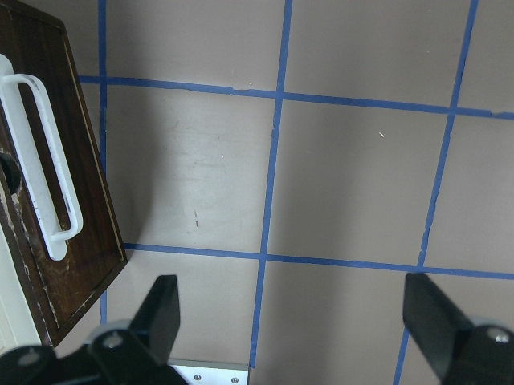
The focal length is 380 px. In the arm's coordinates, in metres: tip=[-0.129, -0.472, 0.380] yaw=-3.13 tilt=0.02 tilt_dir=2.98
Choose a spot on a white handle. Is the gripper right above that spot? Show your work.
White handle: pixel (54, 237)
Spot straight below the gripper: (271, 162)
Error right in the picture ≈ -0.222 m
Error up in the picture ≈ -0.049 m
Picture right, in the arm's axes = (cos(yaw), sin(yaw)) = (cos(-3.13), sin(-3.13)) = (-1.000, -0.012)
Picture up, in the arm's axes = (-sin(yaw), cos(yaw)) = (0.012, -1.000)
Move = error right × picture right + error up × picture up = -0.222 × (-1.000, -0.012) + (-0.049) × (0.012, -1.000) = (0.221, 0.052) m
Target = tip + move = (-0.129, -0.472) + (0.221, 0.052) = (0.092, -0.420) m
Distance to move = √(0.221² + 0.052²) = 0.227 m
Lined up (within 0.02 m)? 0.227 ≥ 0.02, so no
